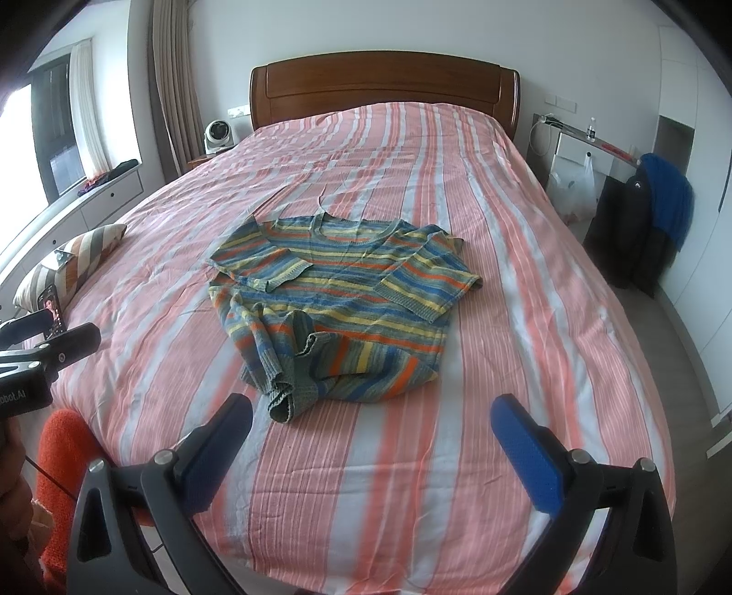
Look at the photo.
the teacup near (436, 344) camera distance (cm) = no teacup in this image
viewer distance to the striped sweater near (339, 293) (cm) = 40.3
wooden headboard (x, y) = (384, 87)
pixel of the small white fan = (217, 135)
